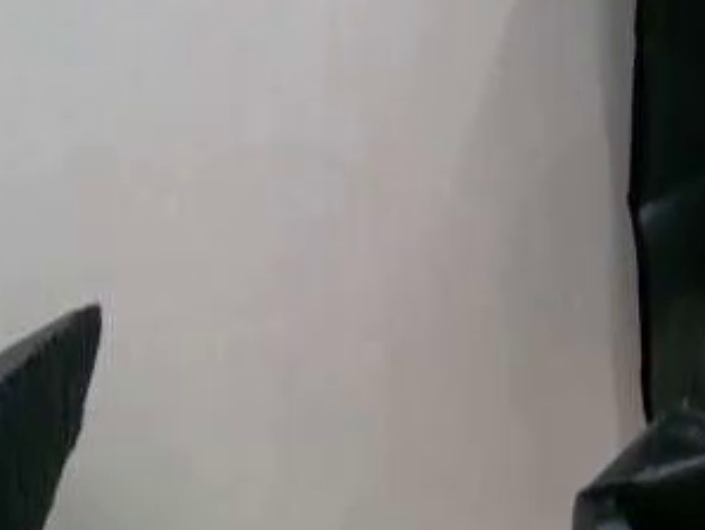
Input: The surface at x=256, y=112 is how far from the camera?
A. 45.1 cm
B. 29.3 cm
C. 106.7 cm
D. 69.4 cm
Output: A
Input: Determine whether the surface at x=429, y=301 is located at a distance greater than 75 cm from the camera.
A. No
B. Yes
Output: A
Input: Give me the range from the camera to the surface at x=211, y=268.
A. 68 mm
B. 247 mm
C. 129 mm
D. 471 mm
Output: D
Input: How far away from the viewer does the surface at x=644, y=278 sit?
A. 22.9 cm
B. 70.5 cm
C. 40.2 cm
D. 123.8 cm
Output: C
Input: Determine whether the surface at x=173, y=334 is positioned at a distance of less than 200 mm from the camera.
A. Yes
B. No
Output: B
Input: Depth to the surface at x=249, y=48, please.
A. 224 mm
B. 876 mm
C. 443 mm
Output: C
